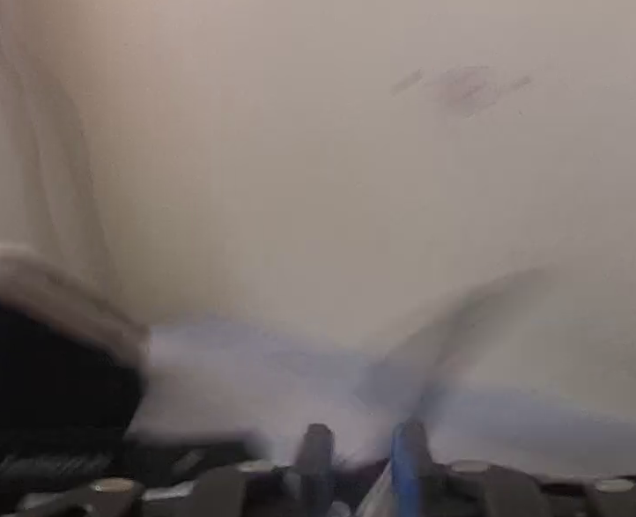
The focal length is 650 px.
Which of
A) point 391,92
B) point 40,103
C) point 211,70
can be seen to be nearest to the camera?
point 391,92

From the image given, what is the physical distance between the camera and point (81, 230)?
2.522 ft

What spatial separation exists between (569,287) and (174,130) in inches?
15.76

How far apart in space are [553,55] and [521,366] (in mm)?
234

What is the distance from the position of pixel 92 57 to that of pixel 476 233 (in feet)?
1.52

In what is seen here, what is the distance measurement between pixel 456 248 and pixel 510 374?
0.355ft

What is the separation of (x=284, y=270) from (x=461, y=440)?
0.24 meters

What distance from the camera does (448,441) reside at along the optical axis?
1.433 ft

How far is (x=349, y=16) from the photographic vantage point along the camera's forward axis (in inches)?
17.66

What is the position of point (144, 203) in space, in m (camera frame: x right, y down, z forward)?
(-0.192, -0.061, 0.705)

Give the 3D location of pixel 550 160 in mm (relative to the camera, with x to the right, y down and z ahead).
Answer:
(149, -64, 400)

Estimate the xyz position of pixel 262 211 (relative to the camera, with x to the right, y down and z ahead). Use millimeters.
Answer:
(-51, -43, 592)

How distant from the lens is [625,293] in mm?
400

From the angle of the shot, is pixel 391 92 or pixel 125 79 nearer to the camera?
pixel 391 92

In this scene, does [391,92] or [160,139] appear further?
[160,139]

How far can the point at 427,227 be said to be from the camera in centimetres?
48.4

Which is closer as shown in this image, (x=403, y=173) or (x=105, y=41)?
(x=403, y=173)

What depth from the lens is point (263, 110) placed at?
54.1 cm

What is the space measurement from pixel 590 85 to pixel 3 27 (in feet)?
2.06

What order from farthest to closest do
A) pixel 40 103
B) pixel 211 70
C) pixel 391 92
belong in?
pixel 40 103 > pixel 211 70 > pixel 391 92

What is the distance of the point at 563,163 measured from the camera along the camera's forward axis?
39.4 cm

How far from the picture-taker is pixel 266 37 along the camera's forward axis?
505 millimetres

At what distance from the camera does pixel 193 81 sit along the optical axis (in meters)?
0.58
